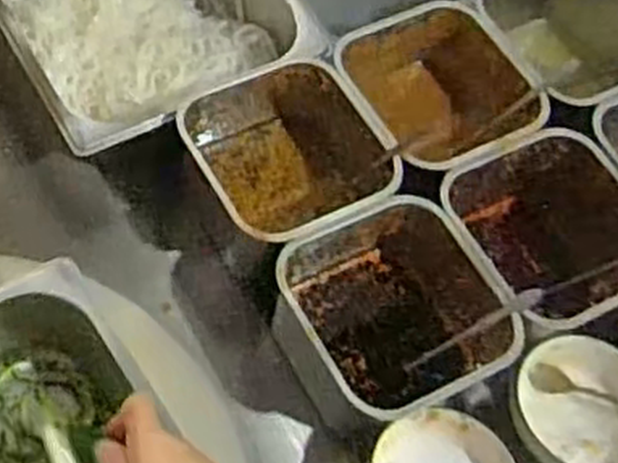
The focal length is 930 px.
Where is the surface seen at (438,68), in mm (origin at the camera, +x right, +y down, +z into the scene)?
(123, -159, 936)

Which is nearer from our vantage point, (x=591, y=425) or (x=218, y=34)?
(x=591, y=425)

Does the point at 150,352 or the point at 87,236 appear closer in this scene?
the point at 150,352

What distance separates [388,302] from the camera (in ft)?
2.71

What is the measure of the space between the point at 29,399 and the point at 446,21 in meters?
0.52

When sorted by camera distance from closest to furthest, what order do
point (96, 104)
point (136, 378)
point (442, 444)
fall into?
1. point (136, 378)
2. point (442, 444)
3. point (96, 104)

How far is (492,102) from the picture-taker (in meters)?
0.91

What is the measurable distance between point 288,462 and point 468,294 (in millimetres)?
202

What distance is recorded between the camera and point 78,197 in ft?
2.86

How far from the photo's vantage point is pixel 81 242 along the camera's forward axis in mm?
878

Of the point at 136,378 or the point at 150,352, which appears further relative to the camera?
the point at 150,352

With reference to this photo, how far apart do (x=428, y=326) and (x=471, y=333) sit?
3.9 cm

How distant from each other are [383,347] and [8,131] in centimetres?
44.9

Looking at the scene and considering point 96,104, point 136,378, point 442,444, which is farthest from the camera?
point 96,104

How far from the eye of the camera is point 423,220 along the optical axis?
80.7 cm

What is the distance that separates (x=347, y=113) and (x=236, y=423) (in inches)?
11.22

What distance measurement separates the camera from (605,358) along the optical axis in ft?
2.70

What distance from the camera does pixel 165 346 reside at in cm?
78.6

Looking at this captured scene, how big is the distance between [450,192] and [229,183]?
0.19 m

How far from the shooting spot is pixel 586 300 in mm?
902

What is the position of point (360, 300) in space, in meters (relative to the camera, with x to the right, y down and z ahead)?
(0.042, 0.059, 0.816)

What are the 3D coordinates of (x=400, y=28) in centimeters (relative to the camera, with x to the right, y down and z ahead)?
(8.8, -20.0, 93.8)

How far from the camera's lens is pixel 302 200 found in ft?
2.84
